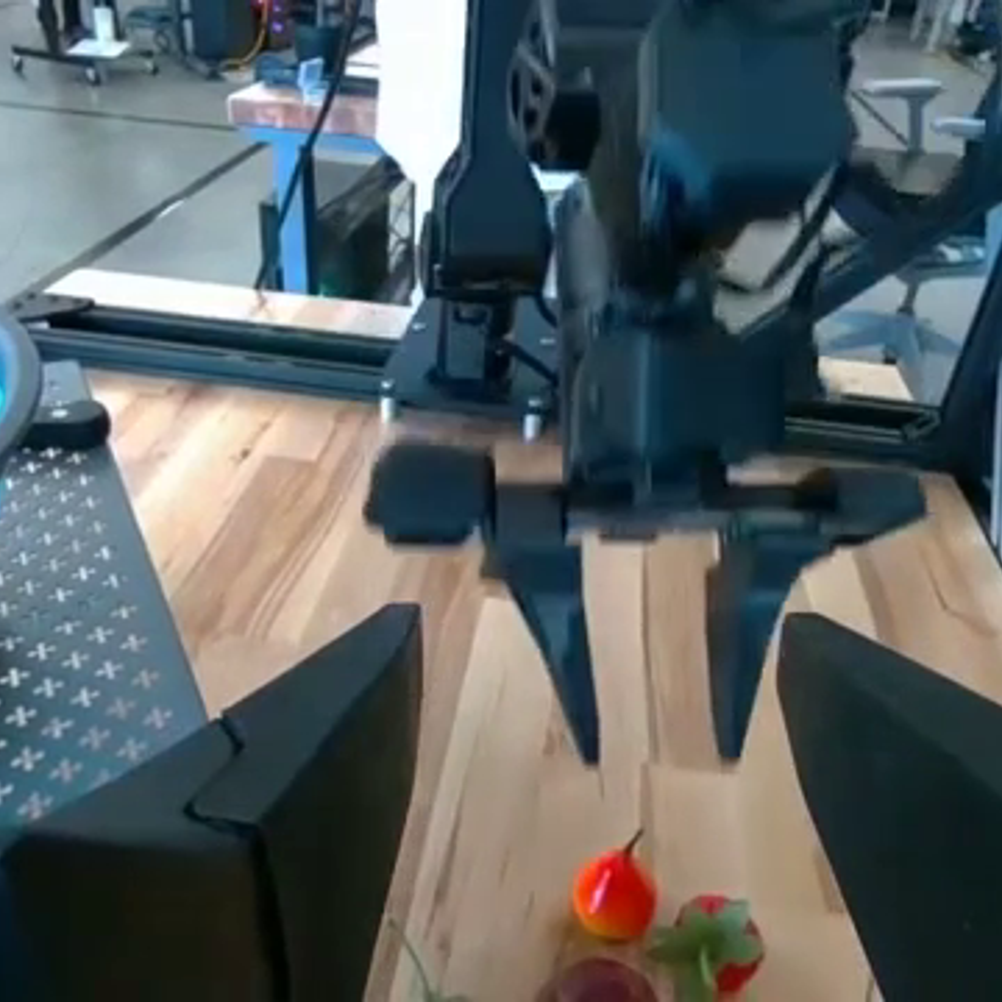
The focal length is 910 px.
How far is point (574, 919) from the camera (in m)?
0.36
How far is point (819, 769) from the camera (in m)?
0.09
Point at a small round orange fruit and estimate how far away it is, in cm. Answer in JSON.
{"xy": [613, 886], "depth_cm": 34.5}
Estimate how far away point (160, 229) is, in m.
3.49
